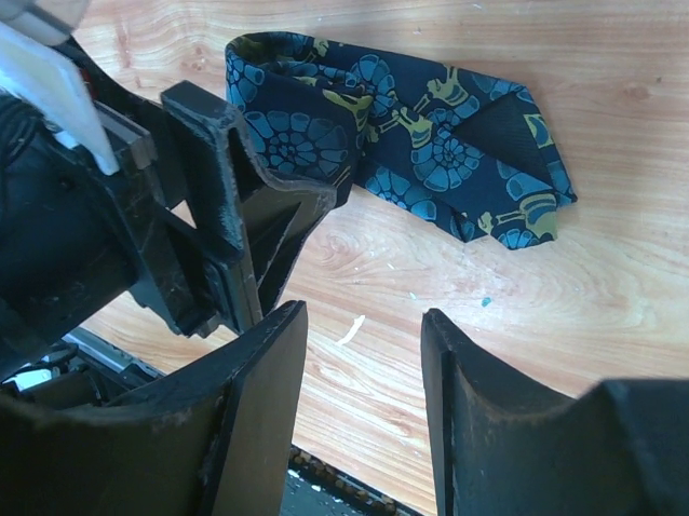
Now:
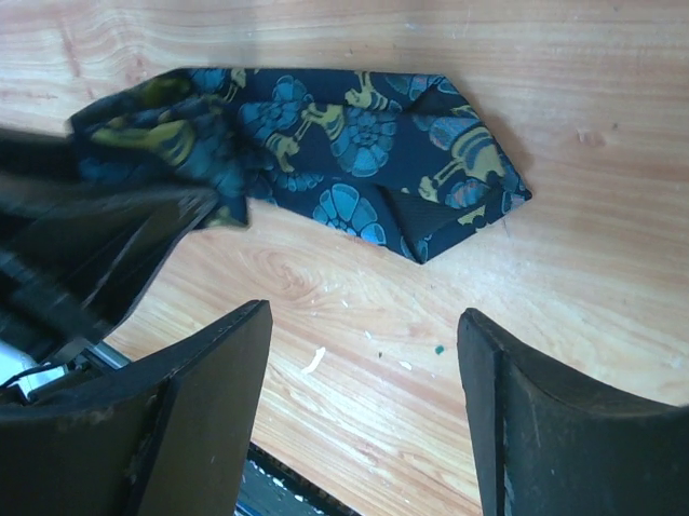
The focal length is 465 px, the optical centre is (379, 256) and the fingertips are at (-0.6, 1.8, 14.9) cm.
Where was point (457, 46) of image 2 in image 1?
[520, 21]
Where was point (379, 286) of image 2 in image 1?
[429, 245]
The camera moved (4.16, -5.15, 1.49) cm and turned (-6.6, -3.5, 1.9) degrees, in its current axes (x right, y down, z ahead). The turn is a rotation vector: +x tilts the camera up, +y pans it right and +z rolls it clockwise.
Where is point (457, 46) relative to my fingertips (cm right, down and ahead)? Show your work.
Same point in image 1: (520, 21)
Lens distortion: small
Without the rotation = (520, 21) rotated by (6.6, 3.5, -1.9) degrees = (553, -62)
Disparity in y = -62 − 46 = -108 px
Pixels from centre = -62 − 256 = -318 px
Depth = (focal length × move down − pixels from centre × move ahead) / disparity = (465 × (-5.15) − (-318) × 1.49) / (-108) = (-2394.75 − (-473.82)) / (-108) = -1920.93 / (-108) = 17.8 cm
Right of the camera = (x − centre x) × depth / focal length = (457 − 379) × 17.8 / 465 = 3.0 cm
Down from the camera = (y − centre y) × depth / focal length = (46 − 256) × 17.8 / 465 = -8.0 cm
Offset = (right, down, depth) − fingertips = (3.0, -8.0, 17.8) − (-0.6, 1.8, 14.9) = (3.6, -9.8, 2.9) cm
Is that point where the fingertips would close? no
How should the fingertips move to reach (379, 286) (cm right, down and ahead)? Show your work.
Same point in image 1: (429, 245)
Lens distortion: small
Without the rotation = (429, 245) rotated by (6.6, 3.5, -1.9) degrees = (457, 189)
Disparity in y = 189 − 286 = -97 px
Pixels from centre = 189 − 256 = -67 px
Depth = (focal length × move down − pixels from centre × move ahead) / disparity = (465 × (-5.15) − (-67) × 1.49) / (-97) = (-2394.75 − (-99.83)) / (-97) = -2294.92 / (-97) = 23.7 cm
Right of the camera = (x − centre x) × depth / focal length = (379 − 379) × 23.7 / 465 = 0.0 cm
Down from the camera = (y − centre y) × depth / focal length = (286 − 256) × 23.7 / 465 = 1.5 cm
Offset = (right, down, depth) − fingertips = (0.0, 1.5, 23.7) − (-0.6, 1.8, 14.9) = (0.6, -0.3, 8.8) cm
Is that point where the fingertips would close? no
